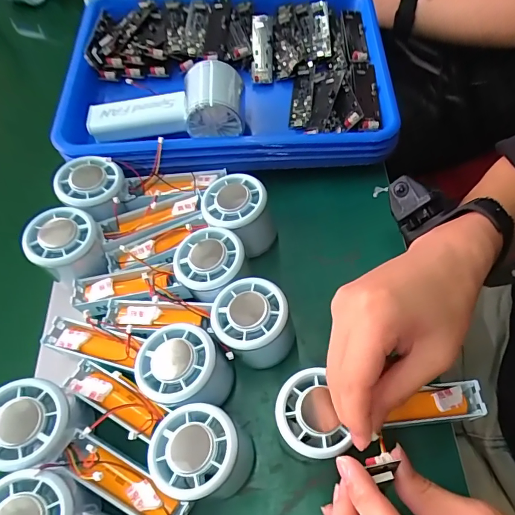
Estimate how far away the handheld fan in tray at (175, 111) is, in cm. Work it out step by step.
Endpoints: (89, 106), (242, 99)
Real size ≈ 15.0 cm
Size in the image = √((242 − 89)² + (106 − 99)²) = 153 px
Focal length ≈ 400 px
Depth = focal length × real size / size in the image = 400 × 15.0 / 153 = 39.2 cm
